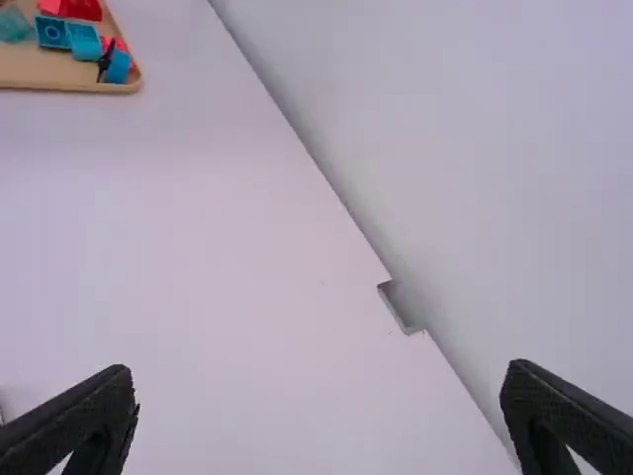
In this image, the depth of point <597, 147> is roughly 11.8 inches.
In this image, the depth of point <95, 408> is roughly 3.1 inches.
In this image, the depth of point <60, 109> is roughly 16.4 inches.
In this image, the depth of point <592, 445> is roughly 2.6 inches.
In this image, the depth of point <593, 206> is roughly 12.0 inches.
